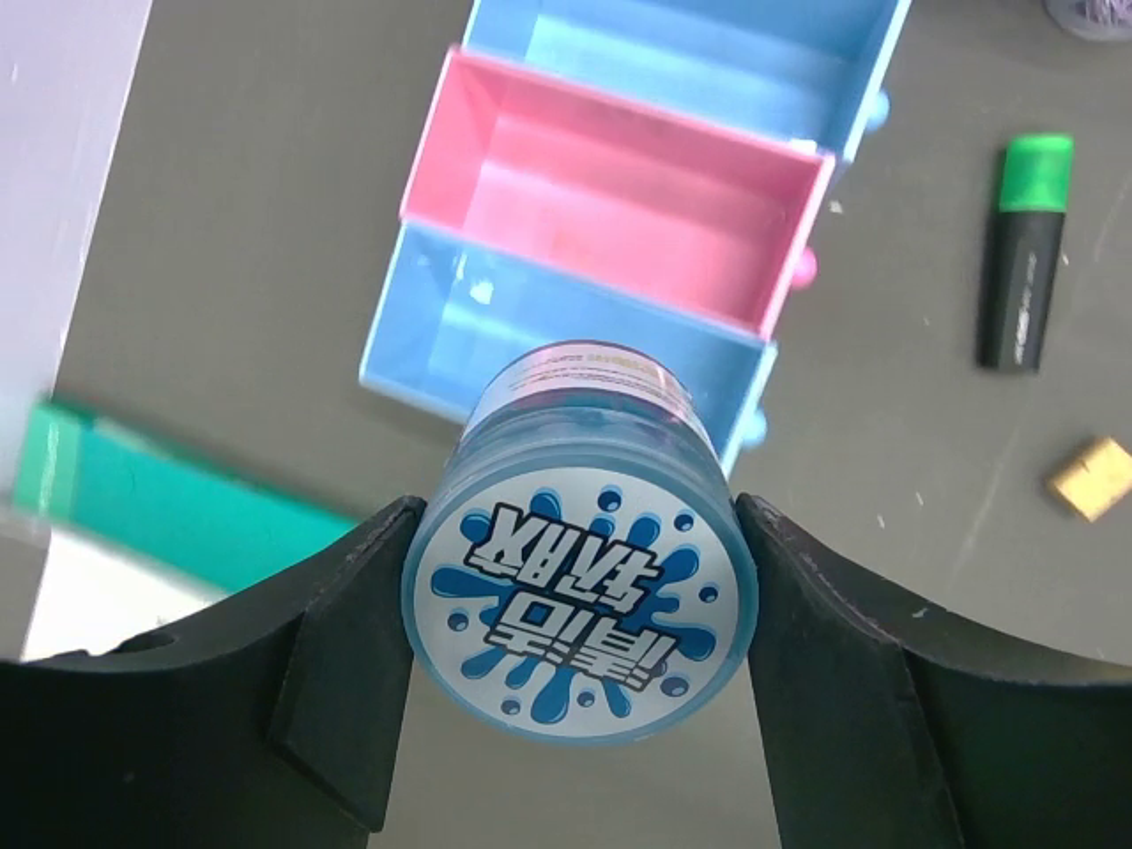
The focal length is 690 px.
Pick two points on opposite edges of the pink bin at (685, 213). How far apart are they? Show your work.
Actual size ≈ 16.7 cm
Edge pixels: (423, 139), (805, 249)
Size in the image = √((805 - 423)² + (249 - 139)²) = 398 px
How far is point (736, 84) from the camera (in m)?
0.337
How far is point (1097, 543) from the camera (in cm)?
32.5
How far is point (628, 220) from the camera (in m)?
0.351
